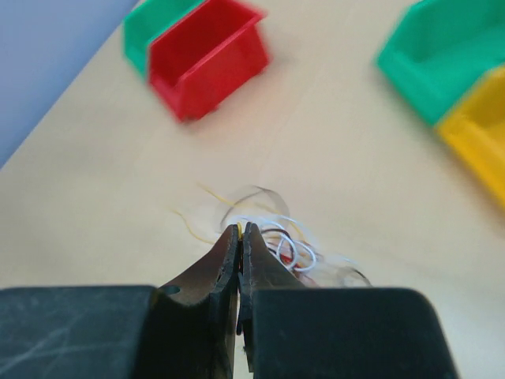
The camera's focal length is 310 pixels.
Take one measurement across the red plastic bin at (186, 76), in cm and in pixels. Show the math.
Actual span ≈ 18.6 cm
Edge pixels: (159, 95), (259, 13)
Apparent span = √((259 − 159)² + (95 − 13)²) = 129 px
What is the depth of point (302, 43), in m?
0.47
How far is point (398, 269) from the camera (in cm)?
28.8
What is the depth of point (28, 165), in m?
0.56
